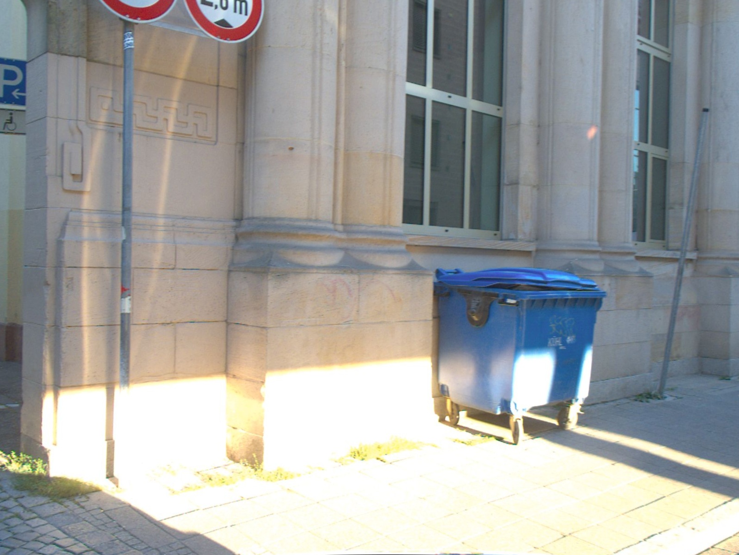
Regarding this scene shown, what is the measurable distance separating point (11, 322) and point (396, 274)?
558 centimetres

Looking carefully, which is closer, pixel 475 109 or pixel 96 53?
pixel 96 53

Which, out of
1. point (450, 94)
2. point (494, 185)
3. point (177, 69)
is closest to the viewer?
point (177, 69)

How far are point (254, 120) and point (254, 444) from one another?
85.1 inches

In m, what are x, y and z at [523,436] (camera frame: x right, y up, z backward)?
(1.23, -1.21, -5.95)

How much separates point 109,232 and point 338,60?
200cm

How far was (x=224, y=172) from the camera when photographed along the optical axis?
211 inches

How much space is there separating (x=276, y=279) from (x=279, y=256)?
0.71 feet

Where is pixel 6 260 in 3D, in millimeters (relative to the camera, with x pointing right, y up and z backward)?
(-4366, 191, -9054)

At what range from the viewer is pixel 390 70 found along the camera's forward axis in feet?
18.7

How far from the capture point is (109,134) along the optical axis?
4816 mm

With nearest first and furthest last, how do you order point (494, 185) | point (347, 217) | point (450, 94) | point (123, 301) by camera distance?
point (123, 301) → point (347, 217) → point (450, 94) → point (494, 185)

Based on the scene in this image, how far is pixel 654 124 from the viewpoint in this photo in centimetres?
998

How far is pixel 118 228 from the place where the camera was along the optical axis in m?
4.80

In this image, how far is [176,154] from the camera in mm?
5101

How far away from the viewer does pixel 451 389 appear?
21.4ft

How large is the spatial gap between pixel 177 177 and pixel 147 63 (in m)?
0.74

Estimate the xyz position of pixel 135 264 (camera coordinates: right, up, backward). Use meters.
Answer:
(-1.50, 0.08, -4.83)

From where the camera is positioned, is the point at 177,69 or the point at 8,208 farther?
the point at 8,208

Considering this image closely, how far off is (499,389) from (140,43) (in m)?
3.67

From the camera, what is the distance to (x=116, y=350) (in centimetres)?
476

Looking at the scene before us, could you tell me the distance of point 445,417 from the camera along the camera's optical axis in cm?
664

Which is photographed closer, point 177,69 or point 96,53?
point 96,53
